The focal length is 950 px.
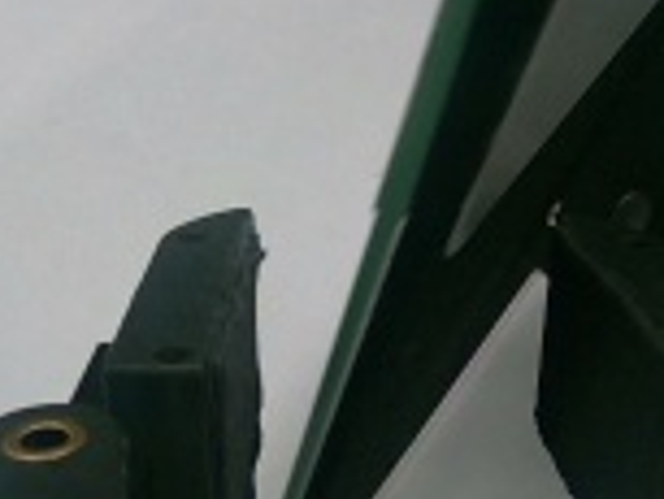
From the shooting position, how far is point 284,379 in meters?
0.220

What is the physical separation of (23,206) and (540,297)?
144 millimetres

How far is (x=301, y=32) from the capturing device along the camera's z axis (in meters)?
0.330

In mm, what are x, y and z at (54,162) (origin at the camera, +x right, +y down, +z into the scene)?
(-82, -25, 281)

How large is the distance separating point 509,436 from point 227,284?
128 mm

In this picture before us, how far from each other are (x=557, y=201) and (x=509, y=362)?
0.393 feet

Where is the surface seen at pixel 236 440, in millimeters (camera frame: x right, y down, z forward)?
(-9, 19, 91)

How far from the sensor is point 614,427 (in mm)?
89

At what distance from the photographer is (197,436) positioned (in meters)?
0.081

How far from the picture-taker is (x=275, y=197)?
268 mm

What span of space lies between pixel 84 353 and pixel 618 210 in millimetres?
150

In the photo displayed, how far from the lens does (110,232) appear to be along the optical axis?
0.259 meters

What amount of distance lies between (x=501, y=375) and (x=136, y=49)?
0.176 m

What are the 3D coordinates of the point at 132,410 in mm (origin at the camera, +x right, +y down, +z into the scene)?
(-17, 14, 81)

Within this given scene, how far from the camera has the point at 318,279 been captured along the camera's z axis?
24.4 centimetres

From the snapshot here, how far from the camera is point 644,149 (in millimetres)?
111

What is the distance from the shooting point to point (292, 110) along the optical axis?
0.297 metres
